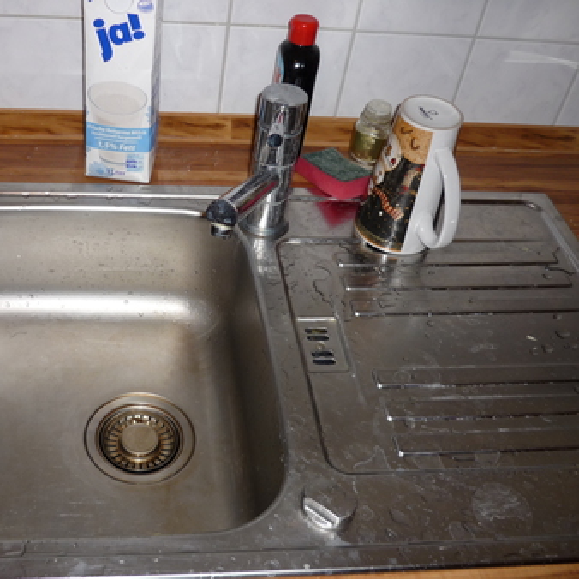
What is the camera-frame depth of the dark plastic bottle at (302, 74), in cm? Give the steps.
Edges: (308, 14), (300, 152)
Physical size across the line of sight ≈ 16.1 cm
Apparent size = sqrt((308 - 300)^2 + (152 - 14)^2) = 138 px
Focal length ≈ 740 px
Depth = focal length * physical size / apparent size = 740 * 16.1 / 138 = 86.3 cm
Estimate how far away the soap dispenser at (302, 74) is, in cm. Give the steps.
Edges: (308, 14), (300, 152)
Physical size across the line of sight ≈ 16.1 cm
Apparent size = sqrt((308 - 300)^2 + (152 - 14)^2) = 138 px
Depth = focal length * physical size / apparent size = 740 * 16.1 / 138 = 86.3 cm
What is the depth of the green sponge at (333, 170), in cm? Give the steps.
Edges: (302, 154), (365, 193)
Physical size across the line of sight ≈ 8.9 cm
Apparent size = sqrt((365 - 302)^2 + (193 - 154)^2) = 74 px
Depth = focal length * physical size / apparent size = 740 * 8.9 / 74 = 89.0 cm
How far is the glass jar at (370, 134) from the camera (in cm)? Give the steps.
Edges: (380, 99), (364, 167)
Physical size across the line of sight ≈ 8.7 cm
Apparent size = sqrt((380 - 364)^2 + (167 - 99)^2) = 70 px
Depth = focal length * physical size / apparent size = 740 * 8.7 / 70 = 92.0 cm
